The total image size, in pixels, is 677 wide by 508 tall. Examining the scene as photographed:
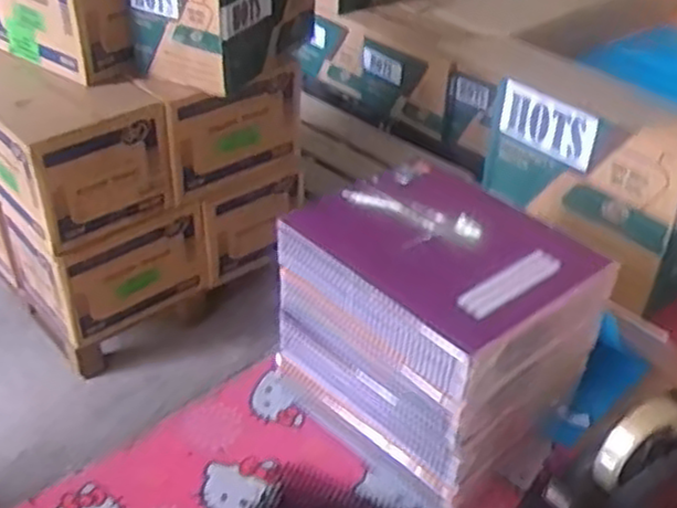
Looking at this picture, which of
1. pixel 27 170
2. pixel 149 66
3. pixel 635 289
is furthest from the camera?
pixel 149 66

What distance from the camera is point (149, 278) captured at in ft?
7.070

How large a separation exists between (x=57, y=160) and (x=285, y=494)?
4.213ft

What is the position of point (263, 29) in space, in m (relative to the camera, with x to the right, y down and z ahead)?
(-0.194, -0.575, 1.986)

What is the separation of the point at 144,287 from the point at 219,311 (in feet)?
0.862

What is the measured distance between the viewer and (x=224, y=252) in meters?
2.323

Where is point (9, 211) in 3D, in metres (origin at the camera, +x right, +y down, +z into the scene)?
(-0.901, -0.116, 2.082)

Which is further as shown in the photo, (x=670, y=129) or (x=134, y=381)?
(x=134, y=381)

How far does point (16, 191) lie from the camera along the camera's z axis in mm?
1861

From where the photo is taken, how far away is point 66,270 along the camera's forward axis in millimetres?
1984

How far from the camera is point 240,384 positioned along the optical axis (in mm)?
903

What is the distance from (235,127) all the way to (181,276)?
466 millimetres

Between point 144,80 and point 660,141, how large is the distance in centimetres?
145.9

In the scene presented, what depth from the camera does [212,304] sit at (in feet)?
7.664

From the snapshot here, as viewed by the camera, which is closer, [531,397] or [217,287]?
[531,397]

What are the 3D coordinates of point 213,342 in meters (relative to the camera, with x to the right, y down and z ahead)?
(-0.378, 0.268, 2.317)

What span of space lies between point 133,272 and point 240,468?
1368 millimetres

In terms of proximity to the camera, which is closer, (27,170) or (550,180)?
(550,180)

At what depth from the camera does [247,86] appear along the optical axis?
205.0 cm

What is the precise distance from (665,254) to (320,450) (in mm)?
472

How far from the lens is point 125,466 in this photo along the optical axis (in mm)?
813

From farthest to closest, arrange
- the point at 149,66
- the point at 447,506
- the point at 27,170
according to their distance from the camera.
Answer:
the point at 149,66, the point at 27,170, the point at 447,506

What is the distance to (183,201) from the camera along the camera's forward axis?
6.962ft
